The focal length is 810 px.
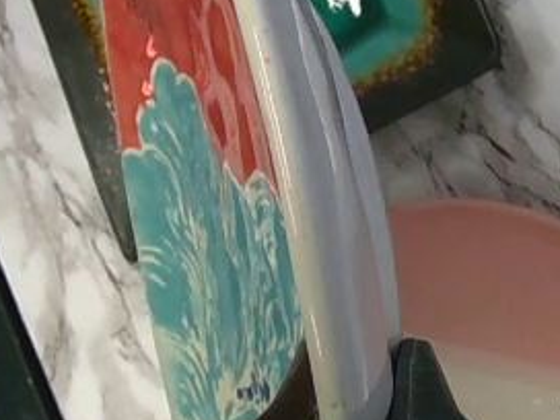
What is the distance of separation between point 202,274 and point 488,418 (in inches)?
5.44

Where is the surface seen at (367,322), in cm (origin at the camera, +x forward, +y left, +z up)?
(9.9, -1.1, -1.4)

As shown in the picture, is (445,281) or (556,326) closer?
(556,326)

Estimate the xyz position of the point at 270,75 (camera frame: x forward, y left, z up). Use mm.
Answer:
(93, 1, 15)

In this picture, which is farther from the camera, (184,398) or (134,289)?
(134,289)

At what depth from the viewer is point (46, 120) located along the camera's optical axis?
0.467 m

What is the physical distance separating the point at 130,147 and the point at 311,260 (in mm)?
199

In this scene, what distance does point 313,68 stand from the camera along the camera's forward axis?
0.325ft

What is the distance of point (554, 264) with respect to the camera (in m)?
0.293

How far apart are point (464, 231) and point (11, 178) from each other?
28.4 cm

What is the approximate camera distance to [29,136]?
47.6cm

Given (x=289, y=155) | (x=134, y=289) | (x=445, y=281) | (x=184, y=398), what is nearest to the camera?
(x=289, y=155)

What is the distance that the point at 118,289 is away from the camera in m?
0.443

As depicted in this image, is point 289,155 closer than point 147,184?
Yes

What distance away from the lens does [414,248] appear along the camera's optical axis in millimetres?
327

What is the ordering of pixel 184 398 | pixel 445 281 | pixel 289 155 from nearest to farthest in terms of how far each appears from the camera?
pixel 289 155
pixel 184 398
pixel 445 281

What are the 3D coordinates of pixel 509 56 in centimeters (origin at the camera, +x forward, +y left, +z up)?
(31.0, -9.0, 6.0)

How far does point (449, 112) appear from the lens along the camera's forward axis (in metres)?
0.326

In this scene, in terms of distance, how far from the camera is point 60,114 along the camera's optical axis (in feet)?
1.508

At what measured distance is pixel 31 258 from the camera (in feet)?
1.583

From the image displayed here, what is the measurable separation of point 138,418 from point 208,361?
20.2cm

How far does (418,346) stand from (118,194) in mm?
283

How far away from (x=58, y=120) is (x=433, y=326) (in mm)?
244
